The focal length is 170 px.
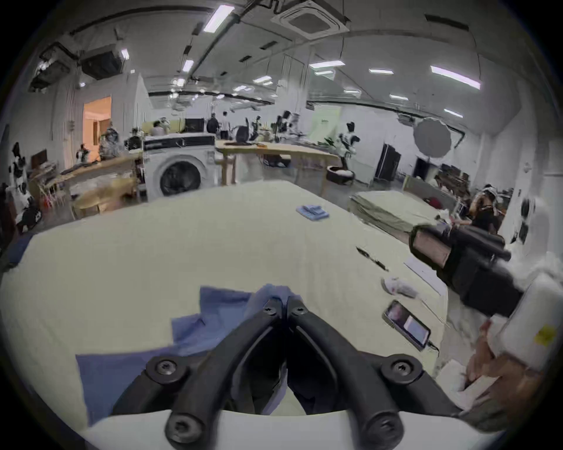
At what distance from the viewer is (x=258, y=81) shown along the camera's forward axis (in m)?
5.83

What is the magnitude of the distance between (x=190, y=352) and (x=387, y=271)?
60.0 centimetres

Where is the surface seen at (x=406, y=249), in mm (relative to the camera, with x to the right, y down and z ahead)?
(563, 110, 615)

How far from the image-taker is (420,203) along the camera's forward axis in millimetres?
2078

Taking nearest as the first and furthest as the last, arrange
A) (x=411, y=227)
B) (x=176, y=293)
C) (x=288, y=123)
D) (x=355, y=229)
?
(x=176, y=293), (x=355, y=229), (x=411, y=227), (x=288, y=123)

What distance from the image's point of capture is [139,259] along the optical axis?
0.36 metres

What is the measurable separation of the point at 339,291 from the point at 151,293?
0.47 m

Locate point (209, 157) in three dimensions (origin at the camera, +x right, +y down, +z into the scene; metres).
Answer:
(-0.594, -0.564, 1.226)

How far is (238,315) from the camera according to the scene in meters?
0.30

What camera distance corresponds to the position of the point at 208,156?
1.22 meters

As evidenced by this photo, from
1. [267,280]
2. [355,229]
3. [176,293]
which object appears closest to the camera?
[176,293]

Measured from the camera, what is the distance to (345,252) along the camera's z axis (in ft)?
1.83

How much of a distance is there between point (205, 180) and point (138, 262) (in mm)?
1117

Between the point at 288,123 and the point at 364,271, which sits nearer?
the point at 364,271

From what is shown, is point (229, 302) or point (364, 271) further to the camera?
point (364, 271)

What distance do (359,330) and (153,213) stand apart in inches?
32.52

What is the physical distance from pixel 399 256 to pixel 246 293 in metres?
0.61

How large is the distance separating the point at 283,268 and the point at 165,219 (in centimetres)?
49.4

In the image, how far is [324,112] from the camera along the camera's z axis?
4.43 metres

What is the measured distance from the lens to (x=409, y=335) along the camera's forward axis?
0.28 m

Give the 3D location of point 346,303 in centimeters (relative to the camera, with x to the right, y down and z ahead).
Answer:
(16.3, 19.7, 37.3)

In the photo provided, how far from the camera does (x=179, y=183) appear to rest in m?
1.22
